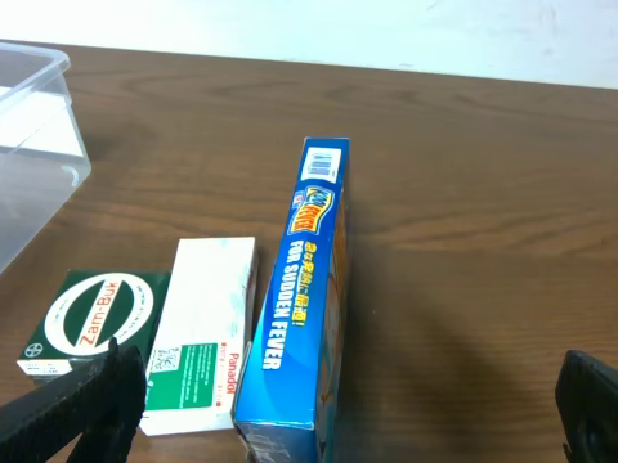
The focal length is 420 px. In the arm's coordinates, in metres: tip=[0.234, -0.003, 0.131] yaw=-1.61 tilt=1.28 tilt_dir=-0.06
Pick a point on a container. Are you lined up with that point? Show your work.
Container: pixel (14, 160)
Going straight down, the gripper lands: below the picture
Error right in the picture ≈ -0.224 m
Error up in the picture ≈ 0.191 m
Picture right, in the arm's axes = (cos(yaw), sin(yaw)) = (cos(-1.61), sin(-1.61)) = (-0.039, -0.999)
Picture up, in the arm's axes = (-sin(yaw), cos(yaw)) = (0.999, -0.039)
Move = error right × picture right + error up × picture up = -0.224 × (-0.039, -0.999) + 0.191 × (0.999, -0.039) = (0.200, 0.216) m
Goal = tip + move = (0.234, -0.003) + (0.200, 0.216) = (0.434, 0.213) m
Length of the move = √(0.200² + 0.216²) = 0.294 m
Lined up (within 0.02 m)? 0.294 ≥ 0.02, so no
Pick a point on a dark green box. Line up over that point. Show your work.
Dark green box: pixel (106, 306)
Going straight down, the gripper lands: below the picture
Error right in the picture ≈ -0.136 m
Error up in the picture ≈ 0.102 m
Picture right, in the arm's axes = (cos(yaw), sin(yaw)) = (cos(-1.61), sin(-1.61)) = (-0.039, -0.999)
Picture up, in the arm's axes = (-sin(yaw), cos(yaw)) = (0.999, -0.039)
Move = error right × picture right + error up × picture up = -0.136 × (-0.039, -0.999) + 0.102 × (0.999, -0.039) = (0.107, 0.132) m
Goal = tip + move = (0.234, -0.003) + (0.107, 0.132) = (0.341, 0.129) m
Length of the move = √(0.107² + 0.132²) = 0.170 m
Lined up already (within 0.02 m)? 0.170 ≥ 0.02, so no
